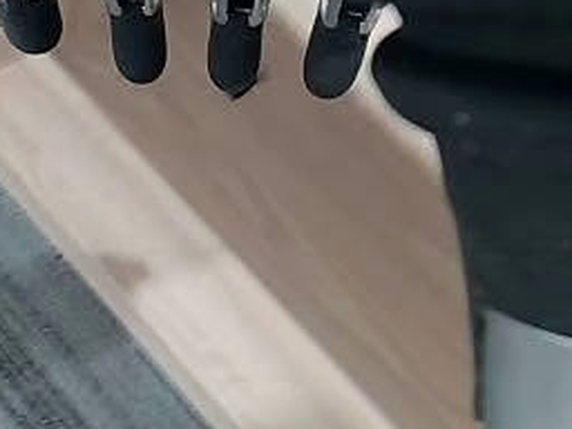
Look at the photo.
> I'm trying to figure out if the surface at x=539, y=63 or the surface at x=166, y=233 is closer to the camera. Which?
the surface at x=539, y=63
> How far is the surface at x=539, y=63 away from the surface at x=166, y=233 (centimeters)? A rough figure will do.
56 cm
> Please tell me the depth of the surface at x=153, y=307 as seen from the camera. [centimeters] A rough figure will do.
58 cm
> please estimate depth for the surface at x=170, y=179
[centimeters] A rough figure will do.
63 cm
